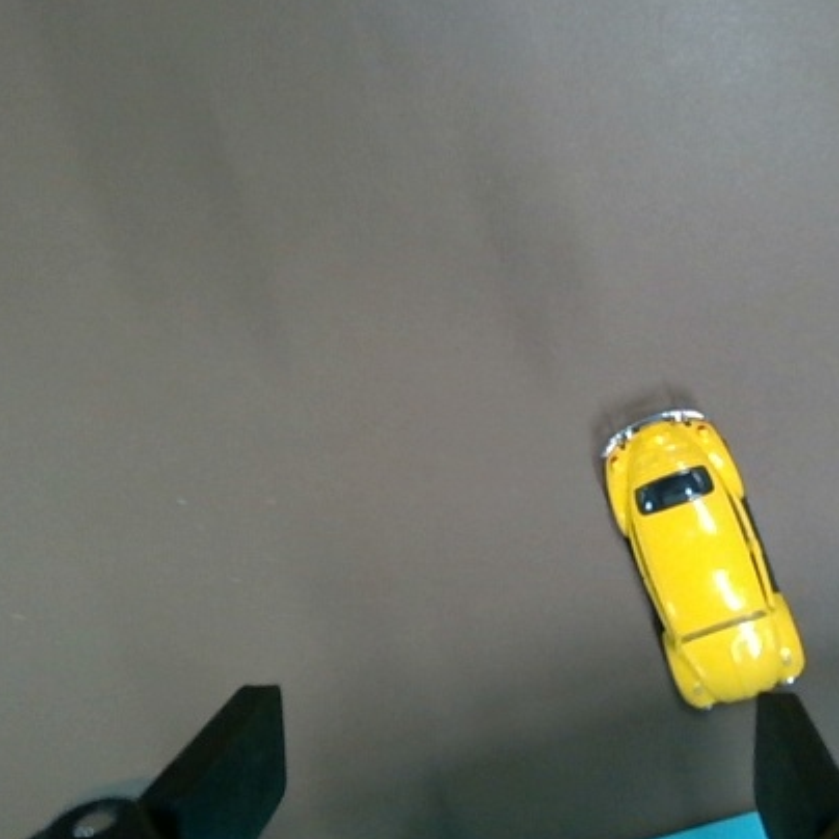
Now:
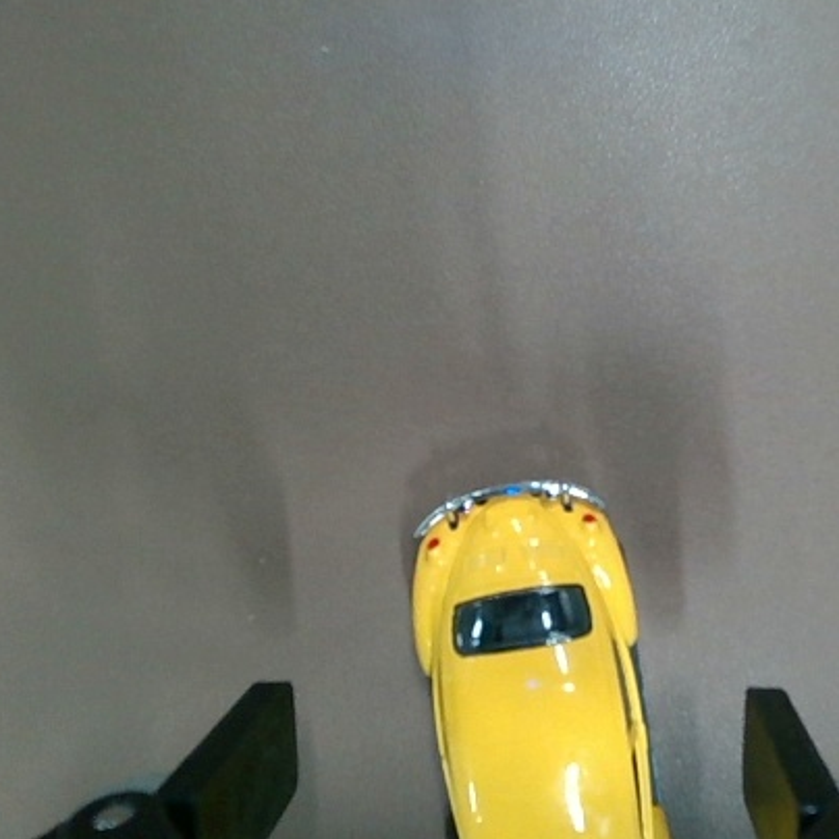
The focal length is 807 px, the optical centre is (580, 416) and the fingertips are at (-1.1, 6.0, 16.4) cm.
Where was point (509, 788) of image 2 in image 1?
[685, 587]
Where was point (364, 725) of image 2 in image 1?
[592, 574]
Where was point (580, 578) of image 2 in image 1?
[702, 462]
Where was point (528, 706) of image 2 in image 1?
[686, 539]
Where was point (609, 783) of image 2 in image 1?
[740, 571]
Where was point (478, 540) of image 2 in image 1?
[639, 452]
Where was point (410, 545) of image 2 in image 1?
[599, 463]
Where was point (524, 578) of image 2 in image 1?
[669, 468]
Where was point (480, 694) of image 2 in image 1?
[658, 537]
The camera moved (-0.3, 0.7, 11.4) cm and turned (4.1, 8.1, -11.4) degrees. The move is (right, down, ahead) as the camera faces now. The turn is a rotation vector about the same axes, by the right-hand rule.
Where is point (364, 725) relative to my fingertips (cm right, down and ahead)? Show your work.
Same point in image 1: (592, 574)
Lens distortion: small
Corrected for the turn = (592, 574) rotated by (-4.1, -8.1, 11.4) degrees = (439, 624)
Shift in y = 624 − 725 = -101 px
Pixels from centre = 624 − 416 = 208 px
Depth = (focal length × move down − pixels from centre × move ahead) ÷ shift = (807 × 0.7 − 208 × 11.4) ÷ (-101) = (564.9 − 2371.2) ÷ (-101) = -1806.3 ÷ (-101) = 17.9 cm
Right of the camera = (x − centre x) × depth ÷ focal length = (364 − 580) × 17.9 ÷ 807 = -4.8 cm
Down from the camera = (y − centre y) × depth ÷ focal length = (725 − 416) × 17.9 ÷ 807 = 6.9 cm
From the fingertips = (right, down, depth) − fingertips = (-4.8, 6.9, 17.9) − (-1.1, 6.0, 16.4) = (-3.7, 0.9, 1.5) cm
Would closing now pinch that exact spot? maybe
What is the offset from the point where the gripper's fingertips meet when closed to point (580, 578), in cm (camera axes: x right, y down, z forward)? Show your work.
Same point in image 1: (702, 462)
Lens distortion: small
Corrected for the turn = (702, 462) rotated by (-4.1, -8.1, 11.4) degrees = (571, 531)
Shift in y = 531 − 578 = -47 px
Pixels from centre = 531 − 416 = 115 px
Depth = (focal length × move down − pixels from centre × move ahead) ÷ shift = (807 × 0.7 − 115 × 11.4) ÷ (-47) = (564.9 − 1311) ÷ (-47) = -746.1 ÷ (-47) = 15.9 cm
Right of the camera = (x − centre x) × depth ÷ focal length = (580 − 580) × 15.9 ÷ 807 = 0.0 cm
Down from the camera = (y − centre y) × depth ÷ focal length = (578 − 416) × 15.9 ÷ 807 = 3.2 cm
From the fingertips = (right, down, depth) − fingertips = (0.0, 3.2, 15.9) − (-1.1, 6.0, 16.4) = (1.1, -2.8, -0.5) cm
Would closing now pinch that exact spot? no
